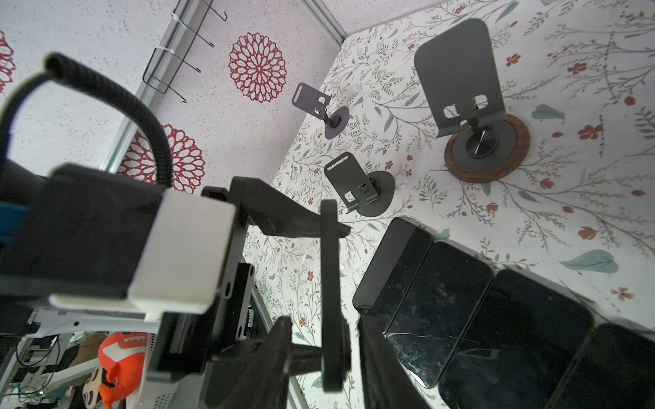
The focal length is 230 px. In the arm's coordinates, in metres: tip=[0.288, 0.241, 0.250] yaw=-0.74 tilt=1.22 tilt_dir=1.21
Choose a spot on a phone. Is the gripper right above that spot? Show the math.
Phone: pixel (333, 269)
Going straight down, the gripper lands at: (322, 329)
Error right in the image ≈ 0.011 m
Error up in the image ≈ 0.019 m
Image right, in the arm's axes = (cos(yaw), sin(yaw)) = (cos(-0.74), sin(-0.74)) = (0.738, -0.674)
Image up, in the arm's axes = (-sin(yaw), cos(yaw)) = (0.674, 0.738)
Move = error right × image right + error up × image up = 0.011 × (0.738, -0.674) + 0.019 × (0.674, 0.738) = (0.021, 0.007) m
Goal = tip + move = (0.288, 0.241) + (0.021, 0.007) = (0.309, 0.248) m
Distance to move = √(0.021² + 0.007²) = 0.022 m
Lined up (within 0.02 m)? 0.022 ≥ 0.02, so no
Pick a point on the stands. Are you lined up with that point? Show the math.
Stands: pixel (461, 77)
Going straight down, the gripper lands at: (322, 329)
Error right in the image ≈ 0.084 m
Error up in the image ≈ 0.220 m
Image right, in the arm's axes = (cos(yaw), sin(yaw)) = (cos(-0.74), sin(-0.74)) = (0.738, -0.674)
Image up, in the arm's axes = (-sin(yaw), cos(yaw)) = (0.674, 0.738)
Move = error right × image right + error up × image up = 0.084 × (0.738, -0.674) + 0.220 × (0.674, 0.738) = (0.210, 0.106) m
Goal = tip + move = (0.288, 0.241) + (0.210, 0.106) = (0.498, 0.347) m
Distance to move = √(0.210² + 0.106²) = 0.235 m
Lined up (within 0.02 m)? 0.235 ≥ 0.02, so no
